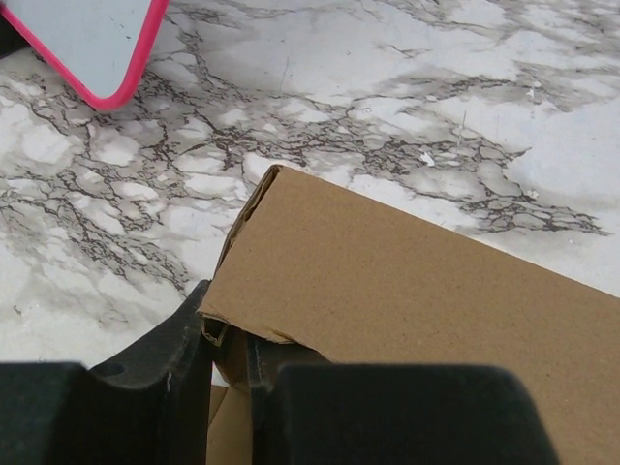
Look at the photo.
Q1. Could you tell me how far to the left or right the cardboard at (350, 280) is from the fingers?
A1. 0.031 m to the right

